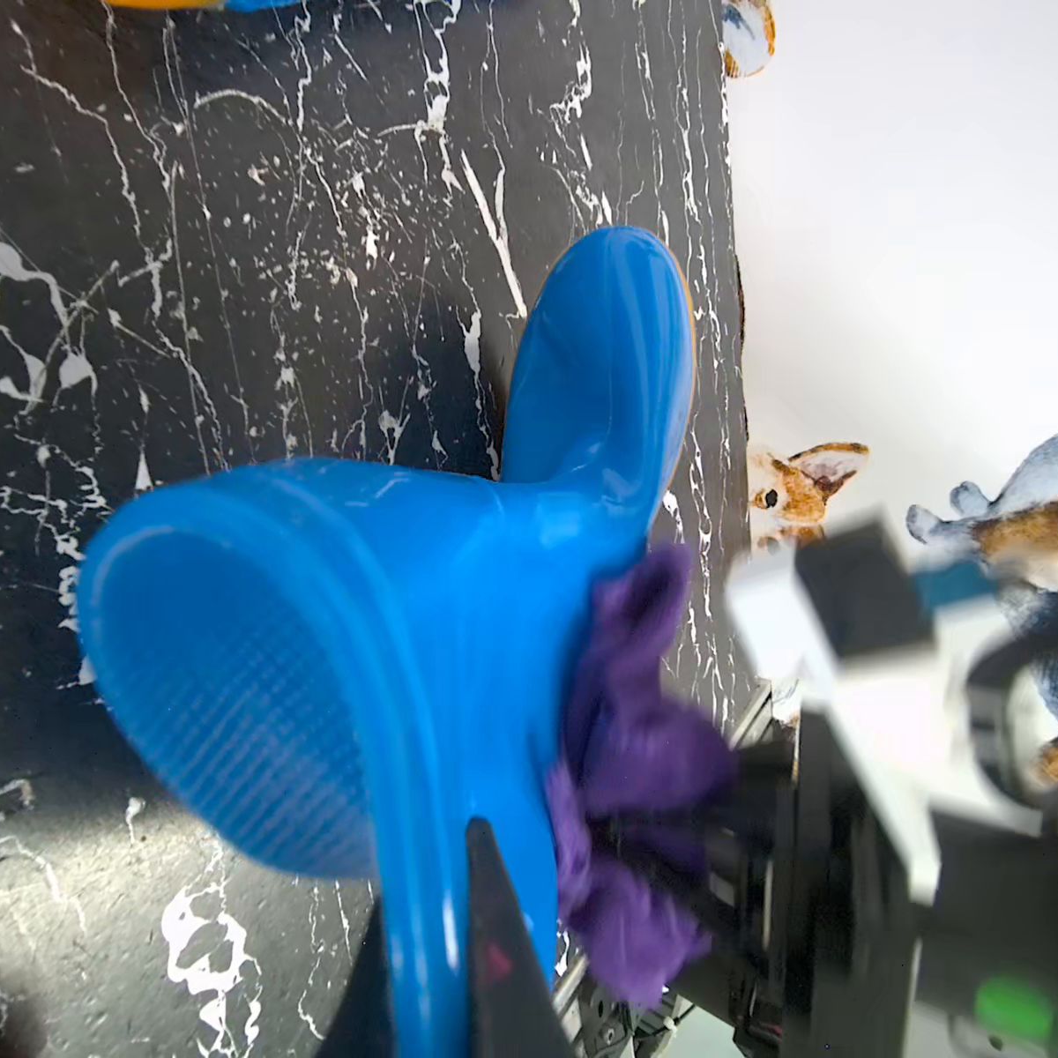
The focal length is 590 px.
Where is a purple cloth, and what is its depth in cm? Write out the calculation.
Position in the image: (637, 920)
Opposite edges: (611, 989), (670, 546)
Span in the image = sqrt((670 - 611)^2 + (989 - 546)^2) = 447 px
Actual span ≈ 15.7 cm
Distance = focal length * actual span / span in the image = 590 * 15.7 / 447 = 20.7 cm
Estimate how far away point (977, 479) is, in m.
0.492
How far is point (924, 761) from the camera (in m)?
0.168
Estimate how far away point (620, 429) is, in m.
0.233
